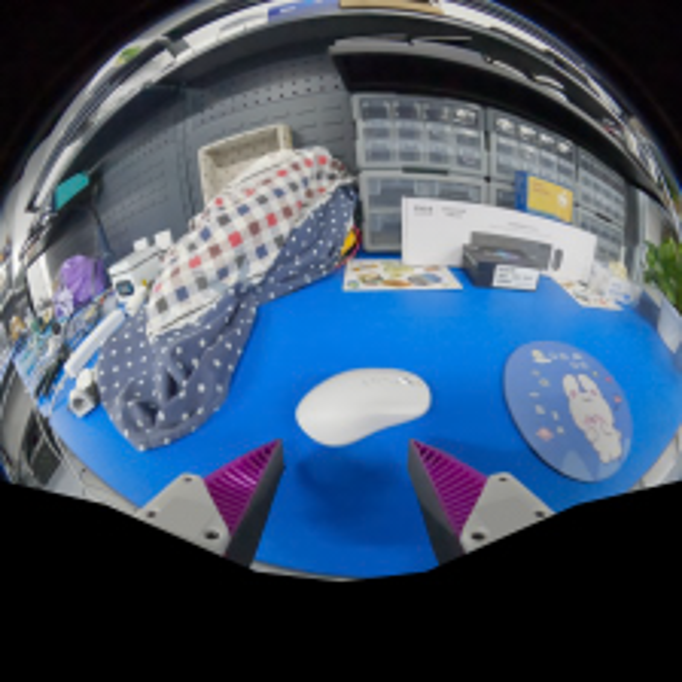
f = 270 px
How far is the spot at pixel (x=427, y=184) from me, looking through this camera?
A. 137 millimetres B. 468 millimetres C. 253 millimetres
B. 468 millimetres
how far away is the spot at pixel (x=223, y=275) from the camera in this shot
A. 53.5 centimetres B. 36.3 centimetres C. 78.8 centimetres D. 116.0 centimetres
B. 36.3 centimetres
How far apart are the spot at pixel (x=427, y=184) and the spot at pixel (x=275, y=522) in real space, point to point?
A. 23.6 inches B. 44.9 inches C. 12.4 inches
A. 23.6 inches
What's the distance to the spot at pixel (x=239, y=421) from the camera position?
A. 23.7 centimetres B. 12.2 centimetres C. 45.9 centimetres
A. 23.7 centimetres
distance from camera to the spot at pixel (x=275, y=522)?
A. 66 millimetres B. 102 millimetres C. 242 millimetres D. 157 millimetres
D. 157 millimetres
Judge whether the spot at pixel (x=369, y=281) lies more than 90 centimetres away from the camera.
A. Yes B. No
B. No
